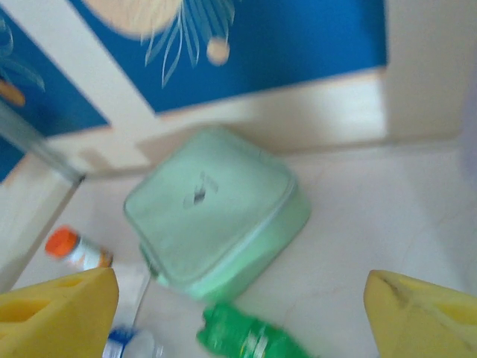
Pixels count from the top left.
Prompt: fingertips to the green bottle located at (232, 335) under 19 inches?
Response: Yep

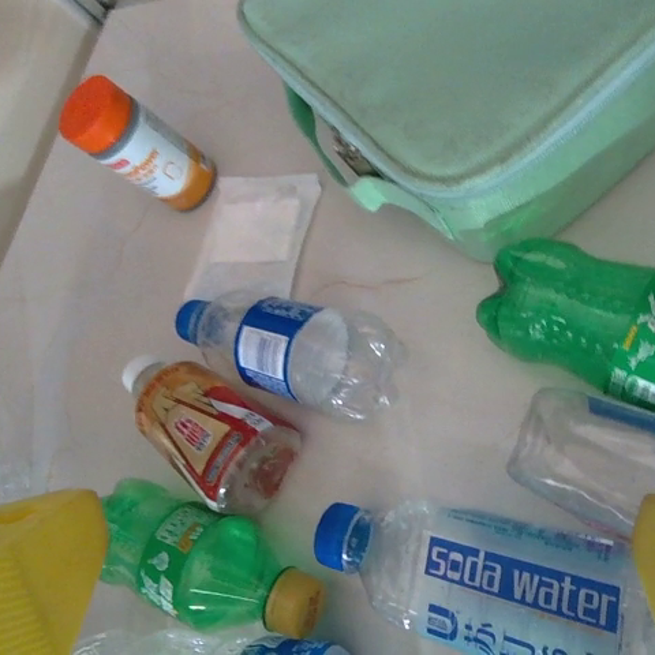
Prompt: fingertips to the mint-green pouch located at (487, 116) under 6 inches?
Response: Nope

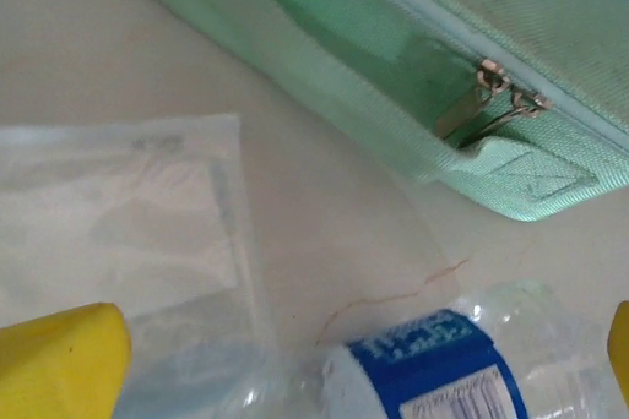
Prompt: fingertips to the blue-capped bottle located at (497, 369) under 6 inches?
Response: Yep

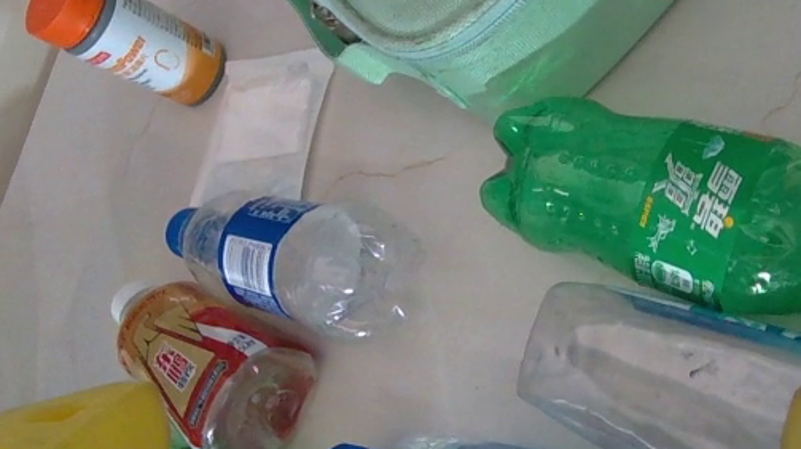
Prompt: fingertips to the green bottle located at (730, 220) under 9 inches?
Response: Yep

